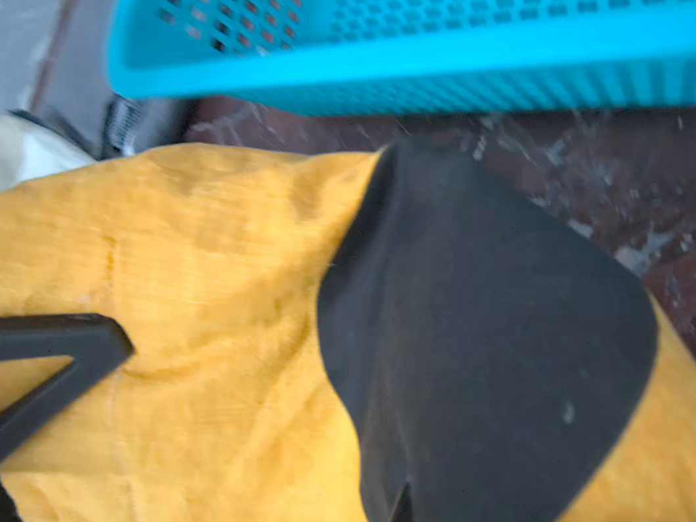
Report the depth difference of the surface at [11, 396] with respect to the basket wall near [505, 63]. 6.8cm.
Distance of the surface at [252, 37] from the lens? 30.0cm.
At what distance from the camera does the surface at [375, 167] appear? 15.0cm.
